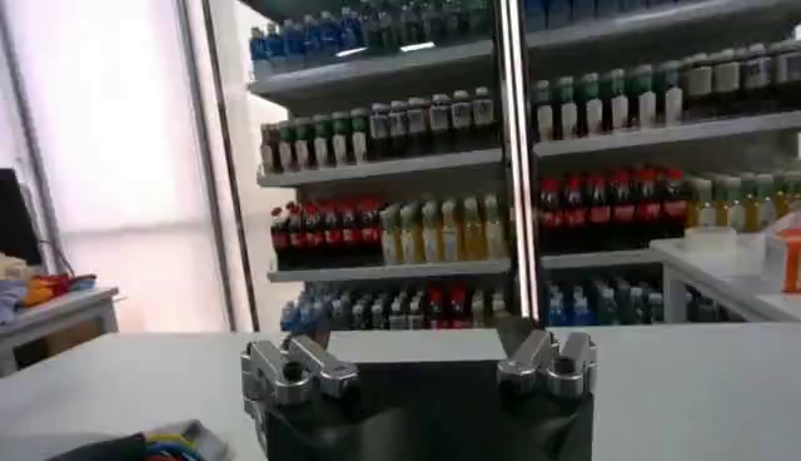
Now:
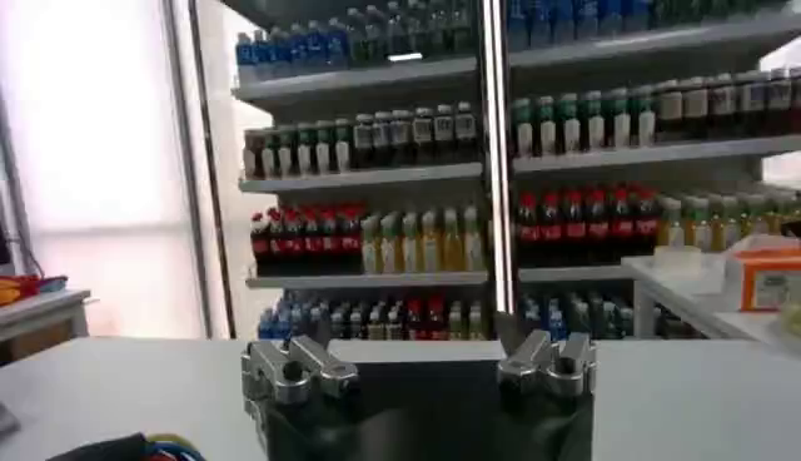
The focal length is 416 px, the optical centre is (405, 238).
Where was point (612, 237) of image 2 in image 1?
[639, 220]
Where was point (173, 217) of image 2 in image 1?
[194, 214]
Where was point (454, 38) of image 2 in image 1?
[470, 21]
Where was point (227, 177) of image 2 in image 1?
[245, 173]
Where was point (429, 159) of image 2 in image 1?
[447, 147]
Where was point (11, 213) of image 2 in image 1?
[42, 214]
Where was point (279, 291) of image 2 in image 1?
[300, 284]
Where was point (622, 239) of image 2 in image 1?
[650, 222]
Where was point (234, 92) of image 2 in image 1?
[250, 87]
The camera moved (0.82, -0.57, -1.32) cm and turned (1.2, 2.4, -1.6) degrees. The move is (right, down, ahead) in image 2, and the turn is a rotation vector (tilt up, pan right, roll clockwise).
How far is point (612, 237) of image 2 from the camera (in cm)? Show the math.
In image 1: (639, 220)
Lens distortion: small
Corrected for the turn = (639, 220) rotated by (-1.2, -2.4, 1.6) degrees = (617, 235)
Disparity in x = 617 - 612 = 5 px, too small to triangulate
Depth by eye ~ 131.1 cm
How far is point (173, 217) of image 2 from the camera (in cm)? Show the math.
In image 1: (194, 214)
Lens distortion: small
Corrected for the turn = (194, 214) rotated by (-1.2, -2.4, 1.6) degrees = (173, 216)
Disparity in y = 216 - 217 = -1 px, too small to triangulate
Depth by eye ~ 233.3 cm
